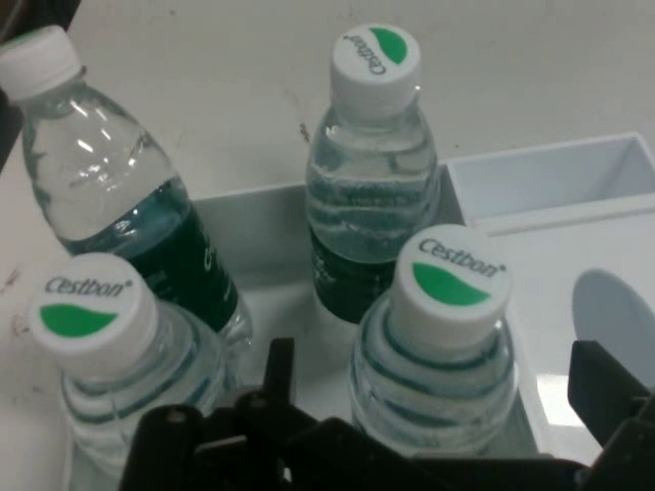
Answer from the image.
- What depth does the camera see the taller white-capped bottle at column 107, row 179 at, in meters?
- 0.260 m
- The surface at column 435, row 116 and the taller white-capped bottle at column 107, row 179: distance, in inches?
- 11.0 in
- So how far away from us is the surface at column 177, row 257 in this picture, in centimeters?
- 28.5 cm
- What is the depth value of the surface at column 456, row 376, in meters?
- 0.184 m
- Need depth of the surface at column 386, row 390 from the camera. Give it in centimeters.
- 19.2 cm
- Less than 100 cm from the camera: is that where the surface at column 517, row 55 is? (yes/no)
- Yes
